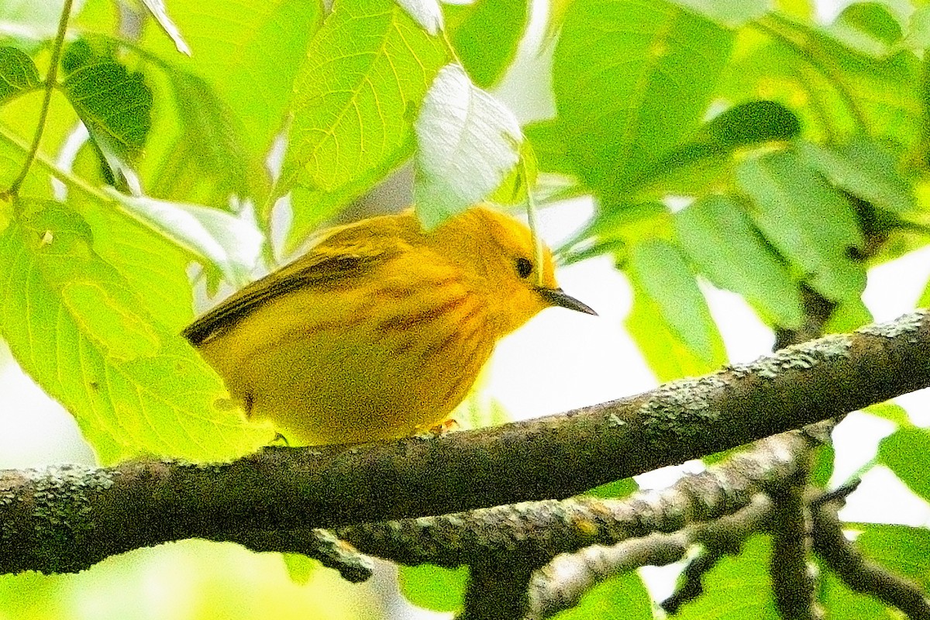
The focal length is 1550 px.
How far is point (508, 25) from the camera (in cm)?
38.1
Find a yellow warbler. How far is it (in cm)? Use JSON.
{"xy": [377, 323], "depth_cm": 39.1}
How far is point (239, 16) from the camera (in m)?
0.37
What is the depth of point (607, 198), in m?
0.36
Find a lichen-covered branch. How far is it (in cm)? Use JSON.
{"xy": [581, 514], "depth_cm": 35.4}
